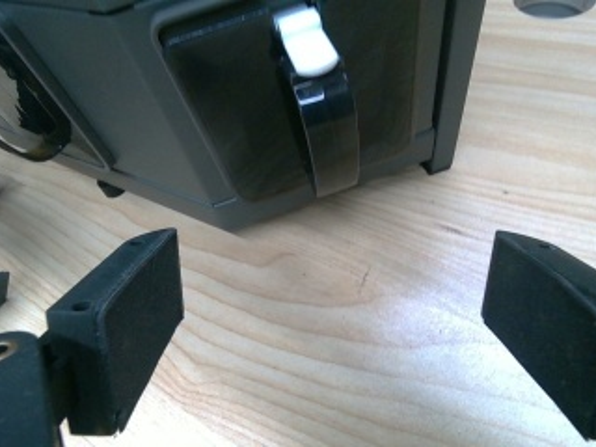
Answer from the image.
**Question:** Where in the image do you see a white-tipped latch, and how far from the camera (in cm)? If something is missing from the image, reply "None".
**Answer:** (x=308, y=36), 12 centimetres

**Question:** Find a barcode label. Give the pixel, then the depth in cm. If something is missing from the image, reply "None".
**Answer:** None

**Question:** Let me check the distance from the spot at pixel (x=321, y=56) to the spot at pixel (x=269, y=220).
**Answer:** approx. 12 centimetres

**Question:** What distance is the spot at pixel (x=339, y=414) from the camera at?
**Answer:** approx. 16 centimetres

